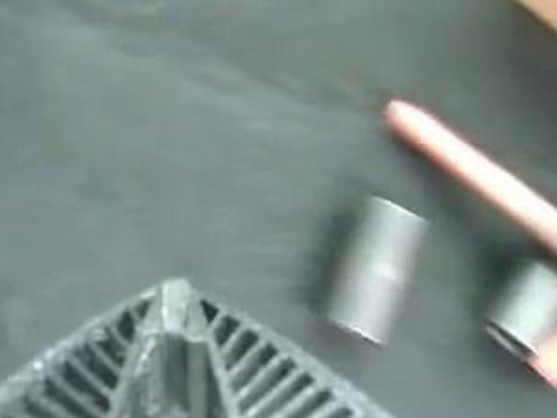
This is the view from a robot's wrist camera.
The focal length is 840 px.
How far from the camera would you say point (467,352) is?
0.225 m
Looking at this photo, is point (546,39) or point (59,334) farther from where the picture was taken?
point (546,39)
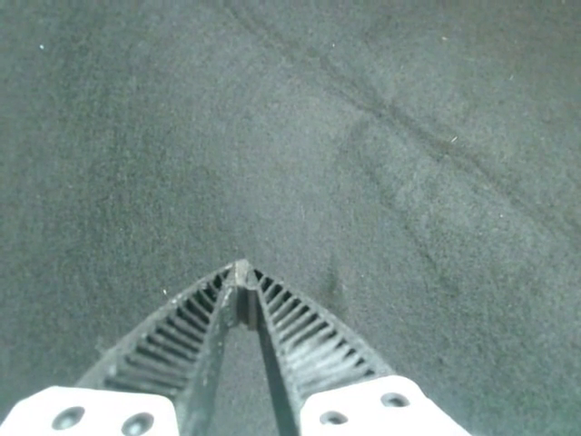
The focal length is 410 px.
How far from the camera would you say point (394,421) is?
0.071 m
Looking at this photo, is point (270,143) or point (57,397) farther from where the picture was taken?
point (270,143)
